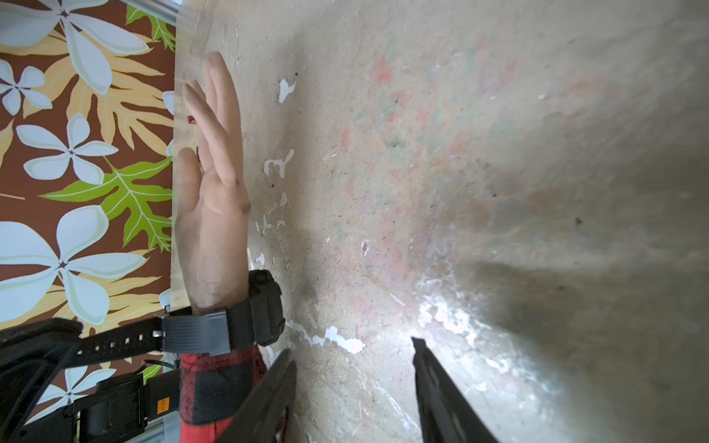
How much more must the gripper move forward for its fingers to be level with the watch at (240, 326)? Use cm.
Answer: 6.0 cm.
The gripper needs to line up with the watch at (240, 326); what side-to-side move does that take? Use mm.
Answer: Left 79 mm.
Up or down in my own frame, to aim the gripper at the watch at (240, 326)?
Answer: Down.
